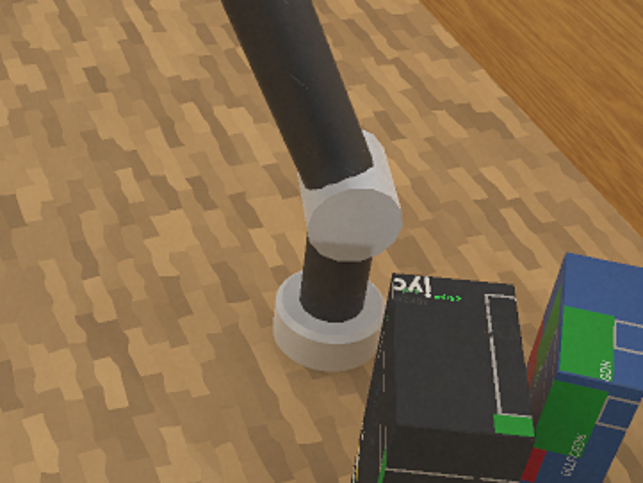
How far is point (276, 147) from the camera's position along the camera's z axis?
92.1 centimetres

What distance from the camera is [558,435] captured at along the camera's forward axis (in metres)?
0.524

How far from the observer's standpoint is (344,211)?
25.19 inches

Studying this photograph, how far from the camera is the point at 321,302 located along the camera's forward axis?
70.4 centimetres

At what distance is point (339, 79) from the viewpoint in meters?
0.608

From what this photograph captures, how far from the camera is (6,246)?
79.0cm

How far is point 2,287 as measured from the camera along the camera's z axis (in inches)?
29.78

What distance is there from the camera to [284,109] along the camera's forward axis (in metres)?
0.603

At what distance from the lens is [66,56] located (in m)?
1.000
